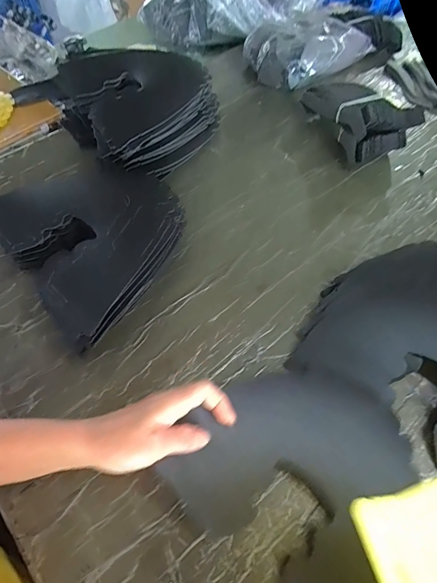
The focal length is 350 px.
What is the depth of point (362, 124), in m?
0.569
